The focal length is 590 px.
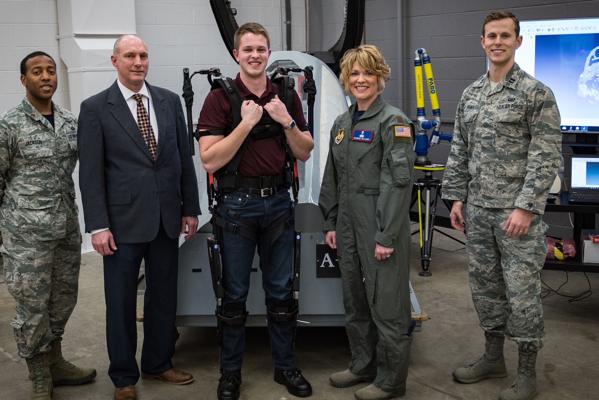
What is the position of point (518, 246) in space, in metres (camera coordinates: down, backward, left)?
(0.19, -2.41, -0.88)

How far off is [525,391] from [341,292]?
90cm

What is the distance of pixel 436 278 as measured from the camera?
4.24m

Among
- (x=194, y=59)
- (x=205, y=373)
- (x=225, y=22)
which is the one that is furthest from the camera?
(x=194, y=59)

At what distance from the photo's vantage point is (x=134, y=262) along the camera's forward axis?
8.21 feet

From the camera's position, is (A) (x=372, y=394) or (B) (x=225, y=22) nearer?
(A) (x=372, y=394)

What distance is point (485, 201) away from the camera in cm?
249

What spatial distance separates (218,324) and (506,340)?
1.61 meters

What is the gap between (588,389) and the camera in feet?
8.63

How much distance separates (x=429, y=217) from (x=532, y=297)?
1860 millimetres

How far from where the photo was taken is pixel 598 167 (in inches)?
132

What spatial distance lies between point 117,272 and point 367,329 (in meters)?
1.10

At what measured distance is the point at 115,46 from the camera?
2428mm

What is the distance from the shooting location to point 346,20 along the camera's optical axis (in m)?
3.86

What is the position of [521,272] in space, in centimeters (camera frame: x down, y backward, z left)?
(29, -242, -90)

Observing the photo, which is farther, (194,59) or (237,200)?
(194,59)

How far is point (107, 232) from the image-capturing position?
7.86ft

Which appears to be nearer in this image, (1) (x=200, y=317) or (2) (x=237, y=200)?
(2) (x=237, y=200)

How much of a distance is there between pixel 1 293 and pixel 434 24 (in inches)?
166

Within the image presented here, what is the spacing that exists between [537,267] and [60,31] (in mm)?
4278

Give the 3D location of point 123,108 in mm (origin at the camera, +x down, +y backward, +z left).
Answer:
(-382, -2431, 734)

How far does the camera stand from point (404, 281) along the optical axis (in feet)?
8.01

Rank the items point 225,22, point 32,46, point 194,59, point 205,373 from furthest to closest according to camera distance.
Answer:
point 194,59 > point 32,46 > point 225,22 > point 205,373
